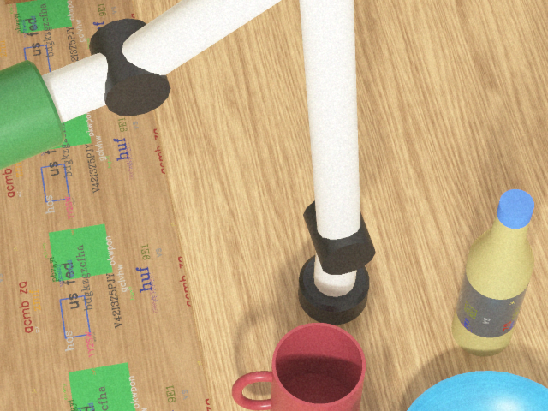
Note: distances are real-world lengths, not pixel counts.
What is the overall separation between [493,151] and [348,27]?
1.716 feet

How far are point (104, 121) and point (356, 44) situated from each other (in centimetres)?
108.2

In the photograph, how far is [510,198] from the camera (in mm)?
1342

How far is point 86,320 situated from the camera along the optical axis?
251.8 cm

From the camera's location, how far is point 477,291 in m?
1.425

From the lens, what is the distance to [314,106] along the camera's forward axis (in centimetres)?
124.6

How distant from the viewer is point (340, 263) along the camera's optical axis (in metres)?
1.438

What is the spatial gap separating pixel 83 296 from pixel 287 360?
1.137 meters

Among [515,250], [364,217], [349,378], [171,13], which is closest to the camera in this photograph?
[171,13]

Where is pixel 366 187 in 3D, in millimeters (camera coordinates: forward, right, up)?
(1621, 96, 19)

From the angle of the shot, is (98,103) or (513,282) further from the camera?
(513,282)

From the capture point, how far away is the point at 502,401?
4.825ft

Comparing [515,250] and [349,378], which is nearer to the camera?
[515,250]

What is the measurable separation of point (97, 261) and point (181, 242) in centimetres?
101.7

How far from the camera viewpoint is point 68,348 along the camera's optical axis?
98.08 inches

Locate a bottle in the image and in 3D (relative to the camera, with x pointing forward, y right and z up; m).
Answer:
(496, 279), at (1.397, 0.200, -0.067)

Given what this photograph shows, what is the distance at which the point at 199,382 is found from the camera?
2.463 m

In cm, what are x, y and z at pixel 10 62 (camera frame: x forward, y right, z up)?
(279.7, -47.4, 25.8)
